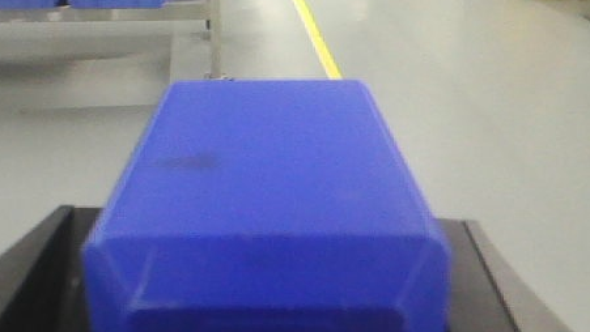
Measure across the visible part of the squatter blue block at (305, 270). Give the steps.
Real span ≈ 4.3 cm
Endpoints: (85, 270), (448, 270)
Span in pixels = 448 - 85 = 363 px
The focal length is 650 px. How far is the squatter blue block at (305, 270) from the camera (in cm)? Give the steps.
Depth = focal length * real span / span in pixels = 650 * 4.3 / 363 = 7.7 cm
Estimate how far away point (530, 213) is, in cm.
183.3
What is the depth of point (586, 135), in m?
2.217
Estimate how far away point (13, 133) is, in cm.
223.3
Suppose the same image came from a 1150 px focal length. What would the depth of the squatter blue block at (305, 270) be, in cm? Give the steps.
Depth = focal length * real span / span in pixels = 1150 * 4.3 / 363 = 13.6 cm
